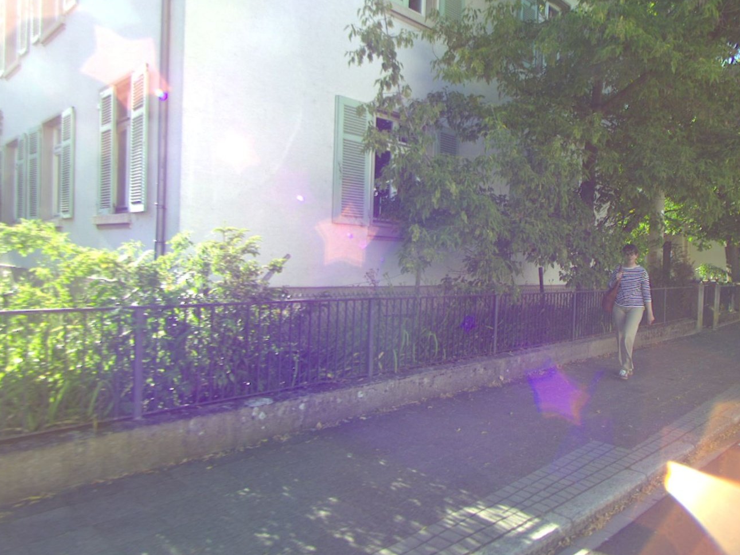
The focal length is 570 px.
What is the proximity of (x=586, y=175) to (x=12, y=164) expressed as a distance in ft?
41.0

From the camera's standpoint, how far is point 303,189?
25.4 feet

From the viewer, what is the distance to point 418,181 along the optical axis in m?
6.55

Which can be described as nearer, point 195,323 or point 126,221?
point 195,323

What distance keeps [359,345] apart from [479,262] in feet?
7.44

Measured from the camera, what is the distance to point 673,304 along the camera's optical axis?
1214cm

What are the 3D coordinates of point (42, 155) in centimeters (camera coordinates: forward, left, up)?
(1094, 610, 219)

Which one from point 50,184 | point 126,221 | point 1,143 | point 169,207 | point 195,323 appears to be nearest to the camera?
point 195,323

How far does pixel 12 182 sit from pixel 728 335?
53.4 feet

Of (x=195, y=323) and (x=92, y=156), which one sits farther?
(x=92, y=156)

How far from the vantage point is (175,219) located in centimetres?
672

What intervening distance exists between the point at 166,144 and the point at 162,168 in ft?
0.92

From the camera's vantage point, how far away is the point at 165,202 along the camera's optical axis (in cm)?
680

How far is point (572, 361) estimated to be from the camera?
26.2 ft

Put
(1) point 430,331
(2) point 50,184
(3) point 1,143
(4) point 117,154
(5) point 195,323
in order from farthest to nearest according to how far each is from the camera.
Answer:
(3) point 1,143
(2) point 50,184
(4) point 117,154
(1) point 430,331
(5) point 195,323

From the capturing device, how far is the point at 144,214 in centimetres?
738

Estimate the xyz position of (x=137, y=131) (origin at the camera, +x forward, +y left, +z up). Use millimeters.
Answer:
(7281, 2894, 1769)

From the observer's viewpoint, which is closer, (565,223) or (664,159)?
(664,159)

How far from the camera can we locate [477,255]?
7.28 metres

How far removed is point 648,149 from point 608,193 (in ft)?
4.20

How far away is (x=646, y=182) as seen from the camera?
24.8 feet

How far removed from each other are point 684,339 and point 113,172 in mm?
10736

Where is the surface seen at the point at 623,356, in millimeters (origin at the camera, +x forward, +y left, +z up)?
(7566, -3455, -1037)
